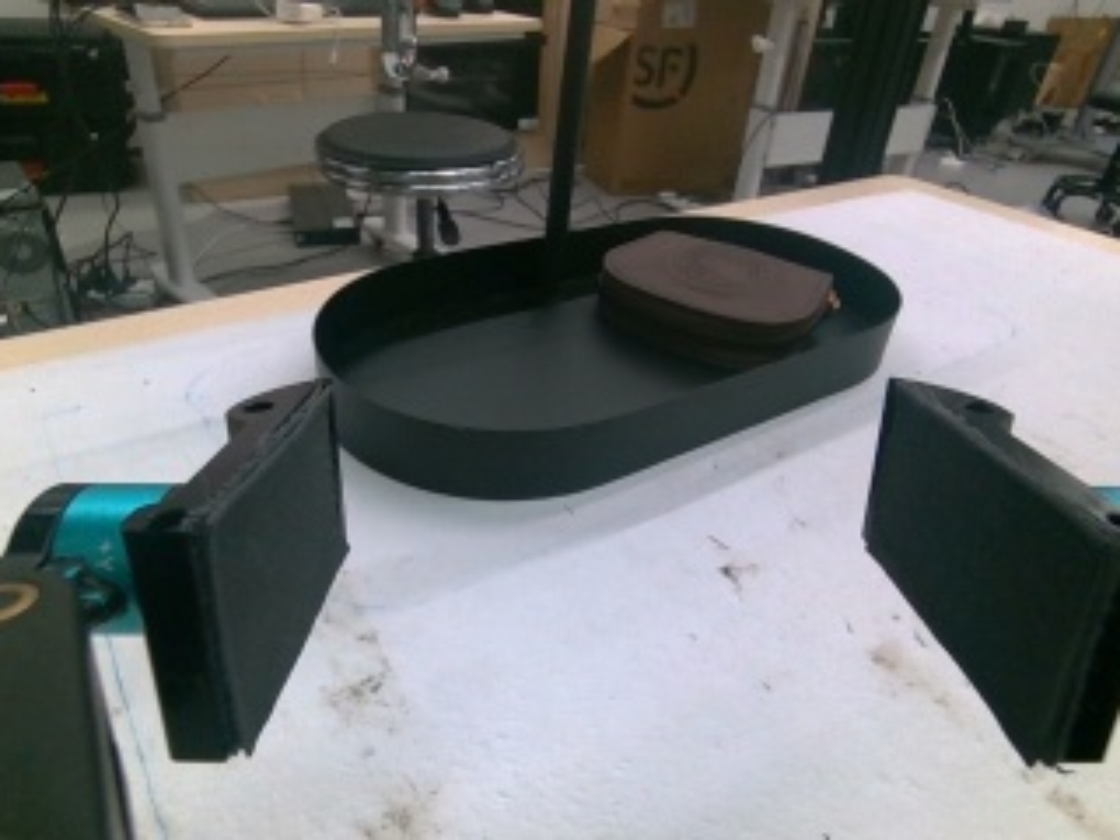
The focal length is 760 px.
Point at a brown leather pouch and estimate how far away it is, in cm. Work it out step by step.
Position in the image: (712, 299)
Edge pixels: (604, 270), (809, 329)
Size in pixels = sqrt((809 - 604)^2 + (329 - 270)^2) = 213 px
Physical size: about 10.1 cm
Distance = focal length * physical size / size in pixels = 760 * 10.1 / 213 = 36.0 cm
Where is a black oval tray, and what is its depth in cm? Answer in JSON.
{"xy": [498, 400], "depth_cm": 32.3}
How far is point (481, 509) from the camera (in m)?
0.265
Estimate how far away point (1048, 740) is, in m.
0.073
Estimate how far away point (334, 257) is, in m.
2.045
